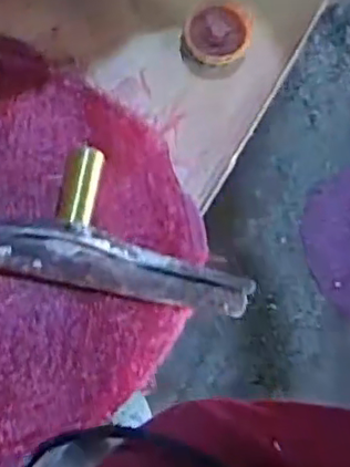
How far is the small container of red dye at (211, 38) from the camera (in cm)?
66.8
